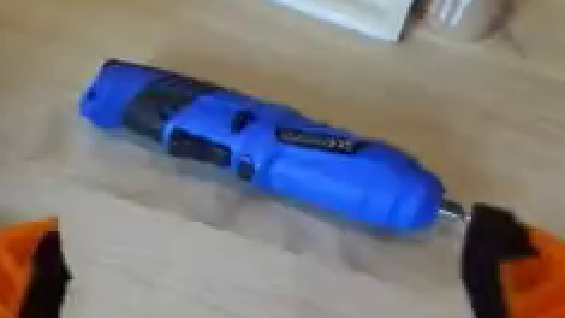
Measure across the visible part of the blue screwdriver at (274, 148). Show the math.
True size ≈ 5.0 cm
Opposite edges: (258, 192), (290, 106)
Size in pixels = sqrt((290 - 258)^2 + (192 - 106)^2) = 92 px
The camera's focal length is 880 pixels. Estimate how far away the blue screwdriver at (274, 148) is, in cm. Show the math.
Depth = focal length * true size / size in pixels = 880 * 5.0 / 92 = 47.8 cm
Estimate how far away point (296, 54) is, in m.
0.563
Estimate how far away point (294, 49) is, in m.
0.565
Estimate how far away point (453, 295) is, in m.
0.486
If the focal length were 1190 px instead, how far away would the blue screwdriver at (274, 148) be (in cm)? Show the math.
Depth = focal length * true size / size in pixels = 1190 * 5.0 / 92 = 64.7 cm
